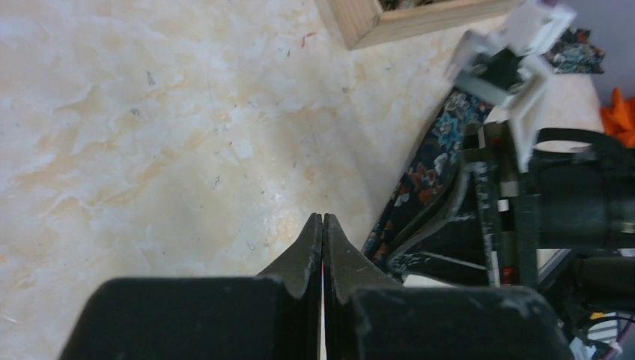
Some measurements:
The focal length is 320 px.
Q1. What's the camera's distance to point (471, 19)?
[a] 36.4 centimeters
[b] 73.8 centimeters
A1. a

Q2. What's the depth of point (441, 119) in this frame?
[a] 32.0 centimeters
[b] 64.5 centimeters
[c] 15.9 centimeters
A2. a

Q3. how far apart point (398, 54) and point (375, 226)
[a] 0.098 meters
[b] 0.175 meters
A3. b

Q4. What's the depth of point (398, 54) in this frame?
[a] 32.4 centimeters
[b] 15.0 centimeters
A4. a

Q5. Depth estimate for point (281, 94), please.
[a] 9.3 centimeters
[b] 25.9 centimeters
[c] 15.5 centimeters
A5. b

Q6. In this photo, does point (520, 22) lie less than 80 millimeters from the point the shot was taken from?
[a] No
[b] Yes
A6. a

